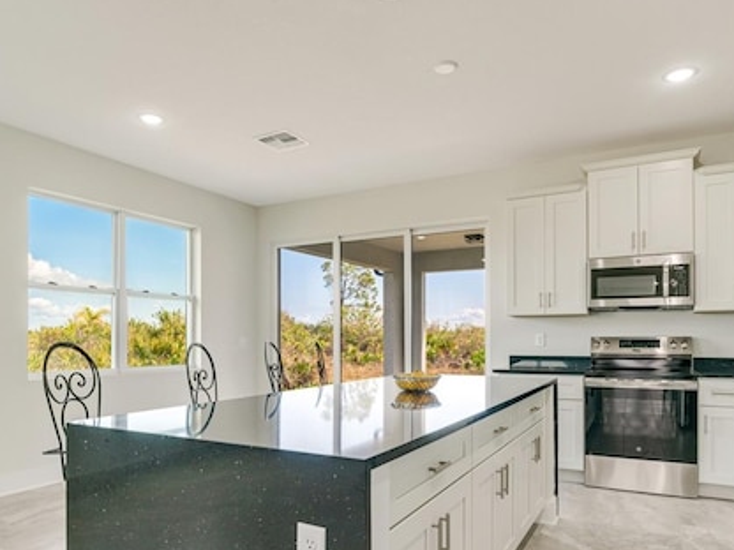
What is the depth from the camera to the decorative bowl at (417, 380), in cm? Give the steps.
Opposite edges: (393, 376), (440, 376)
Actual span across the line of sight ≈ 21.0 cm
Span in pixels = 440 - 393 = 47 px
Focal length ≈ 540 px
Distance from the camera = focal length · actual span / span in pixels = 540 · 21.0 / 47 = 241.3 cm
